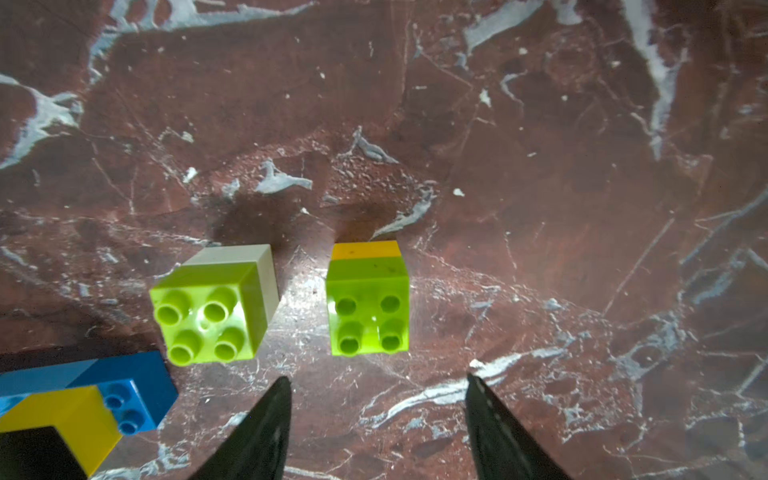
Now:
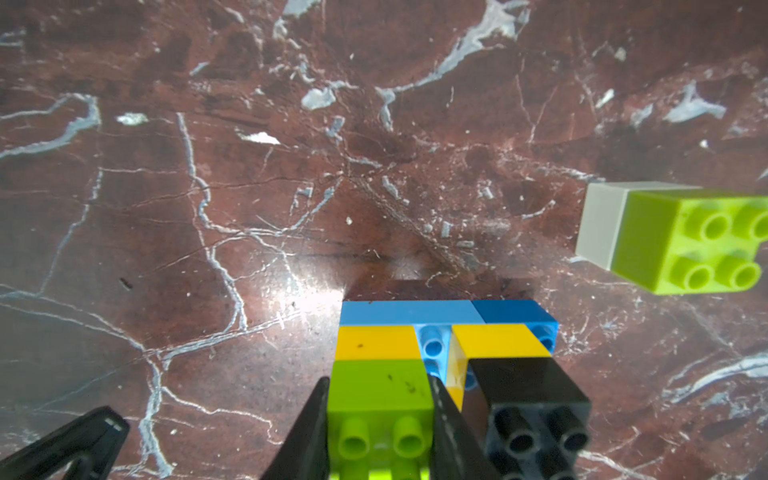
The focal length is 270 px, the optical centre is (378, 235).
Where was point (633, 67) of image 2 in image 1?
[205, 147]
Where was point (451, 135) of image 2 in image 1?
[52, 210]
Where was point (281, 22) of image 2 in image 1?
out of view
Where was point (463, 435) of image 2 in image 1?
on the gripper
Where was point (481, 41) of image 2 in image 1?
[45, 129]
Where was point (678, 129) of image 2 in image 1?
[273, 198]
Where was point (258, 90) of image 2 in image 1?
out of view
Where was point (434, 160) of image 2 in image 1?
[45, 231]
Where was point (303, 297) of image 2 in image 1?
out of view
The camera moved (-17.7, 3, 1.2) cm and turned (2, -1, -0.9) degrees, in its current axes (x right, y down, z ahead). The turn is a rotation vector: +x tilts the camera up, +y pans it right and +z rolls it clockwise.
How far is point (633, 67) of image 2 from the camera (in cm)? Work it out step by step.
Match in image 1: (205, 147)
Lens distortion: small, but non-square pixels can throw off triangulation
Depth ≈ 10.9 cm
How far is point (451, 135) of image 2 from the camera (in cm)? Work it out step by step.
Match in image 1: (52, 210)
Lens distortion: small
Corrected for the turn = (52, 210) rotated by (-2, 1, 0.9) degrees = (65, 215)
Shift in x = 65 − 451 = -386 px
Pixels from centre = 65 − 378 = -313 px
Depth = (focal length × move right − pixels from centre × move ahead) / shift = (270 × (-17.7) − (-313) × 1.2) / (-386) = (-4779 − (-375.6)) / (-386) = -4403.4 / (-386) = 11.4 cm
